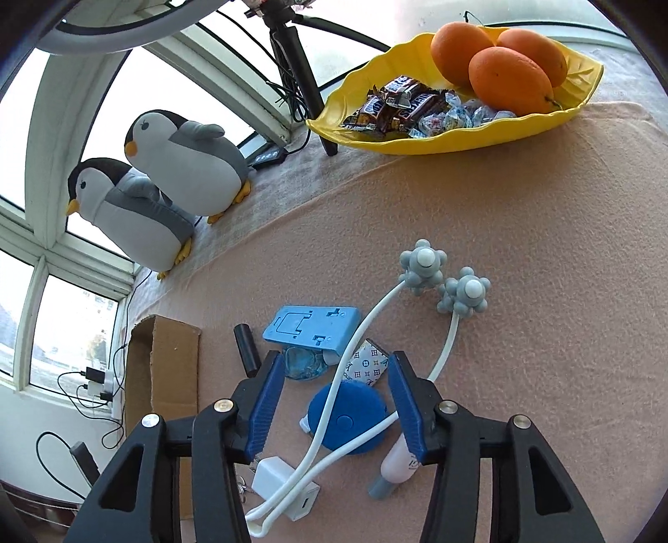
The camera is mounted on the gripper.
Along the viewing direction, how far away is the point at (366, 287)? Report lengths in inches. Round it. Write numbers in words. seven inches
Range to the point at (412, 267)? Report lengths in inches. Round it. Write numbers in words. five inches
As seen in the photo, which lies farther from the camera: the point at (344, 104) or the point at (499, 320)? the point at (344, 104)
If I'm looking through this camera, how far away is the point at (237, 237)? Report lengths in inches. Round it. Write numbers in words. thirteen inches
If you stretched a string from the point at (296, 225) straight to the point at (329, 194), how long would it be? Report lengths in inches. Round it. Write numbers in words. two inches
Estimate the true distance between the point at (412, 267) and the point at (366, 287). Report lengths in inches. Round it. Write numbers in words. three inches
